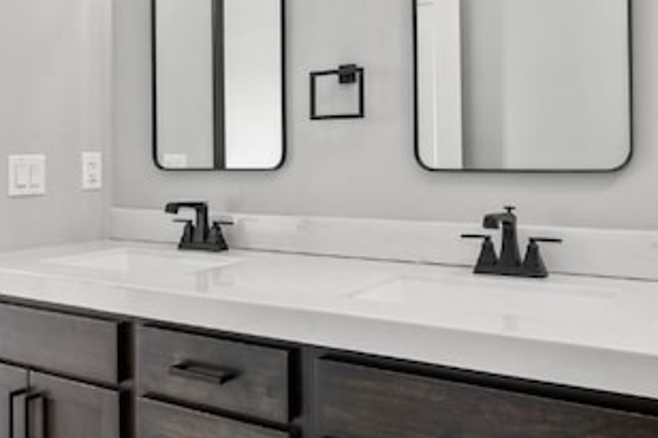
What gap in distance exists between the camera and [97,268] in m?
1.76

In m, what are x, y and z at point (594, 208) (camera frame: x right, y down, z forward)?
(0.60, -0.03, 1.60)

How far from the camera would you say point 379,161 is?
185 centimetres

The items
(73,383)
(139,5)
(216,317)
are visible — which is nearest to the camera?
(216,317)

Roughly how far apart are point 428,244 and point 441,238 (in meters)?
0.04

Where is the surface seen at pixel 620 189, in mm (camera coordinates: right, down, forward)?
(642, -69, 1571)

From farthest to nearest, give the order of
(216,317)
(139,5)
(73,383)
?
(139,5) > (73,383) > (216,317)

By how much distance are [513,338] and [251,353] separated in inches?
19.3

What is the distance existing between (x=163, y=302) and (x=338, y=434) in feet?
1.43

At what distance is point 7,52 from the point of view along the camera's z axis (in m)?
1.98

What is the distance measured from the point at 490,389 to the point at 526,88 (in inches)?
31.8

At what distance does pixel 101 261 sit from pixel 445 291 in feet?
3.03

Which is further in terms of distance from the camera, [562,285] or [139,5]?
[139,5]

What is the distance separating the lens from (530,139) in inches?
64.9

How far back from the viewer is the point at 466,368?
112cm

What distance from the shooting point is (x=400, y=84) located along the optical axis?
1.80 m

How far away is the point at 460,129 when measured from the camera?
5.68 feet

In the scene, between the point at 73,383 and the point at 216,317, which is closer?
the point at 216,317

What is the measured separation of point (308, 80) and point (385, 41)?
0.25m

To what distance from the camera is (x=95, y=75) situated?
226cm

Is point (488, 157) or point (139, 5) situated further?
point (139, 5)

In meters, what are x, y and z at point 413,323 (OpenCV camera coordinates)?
(0.13, 0.16, 1.16)

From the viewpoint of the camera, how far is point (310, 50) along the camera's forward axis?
6.33 feet
